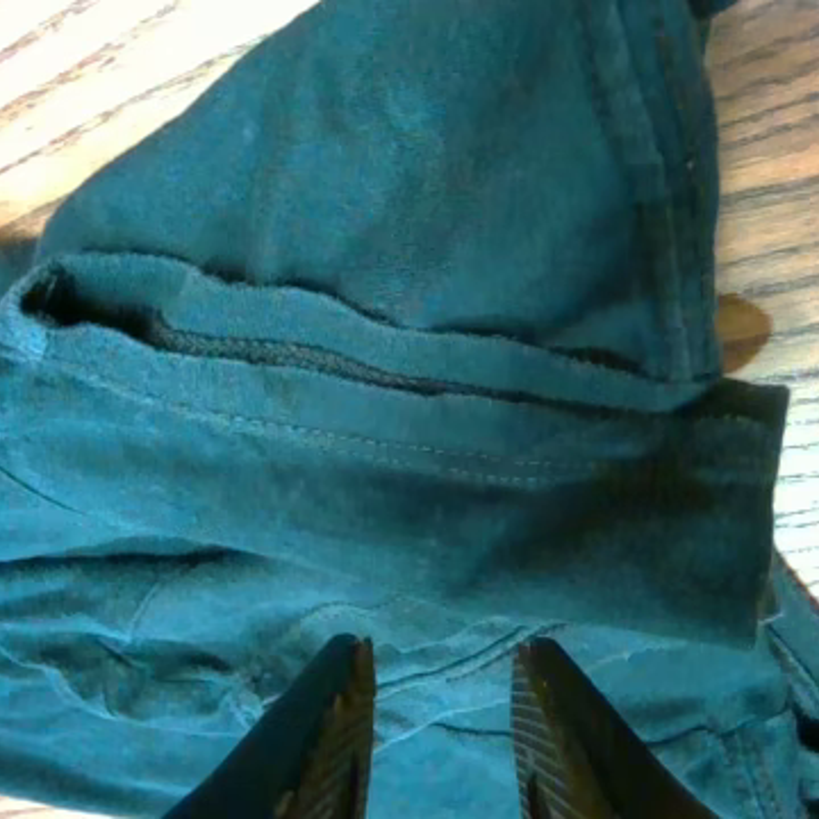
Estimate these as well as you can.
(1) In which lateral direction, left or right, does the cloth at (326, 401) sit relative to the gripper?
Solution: I'd say left.
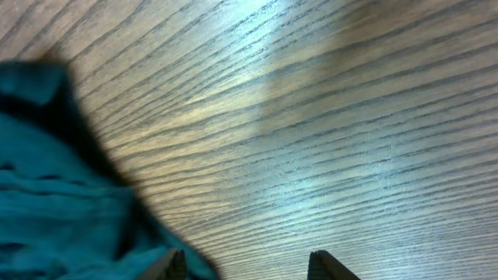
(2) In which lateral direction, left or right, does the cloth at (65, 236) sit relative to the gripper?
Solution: I'd say left.
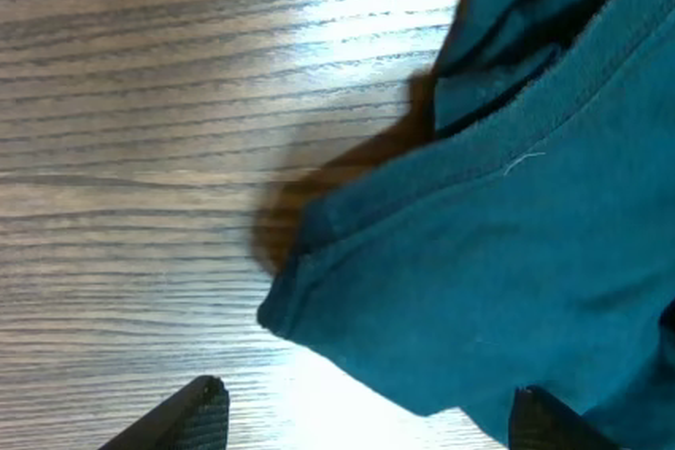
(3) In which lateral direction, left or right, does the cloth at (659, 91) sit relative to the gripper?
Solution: I'd say right.
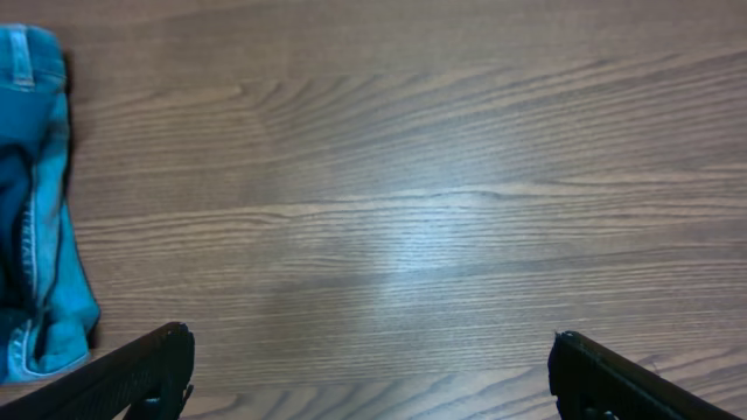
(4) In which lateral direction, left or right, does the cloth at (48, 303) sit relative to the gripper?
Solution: I'd say left.
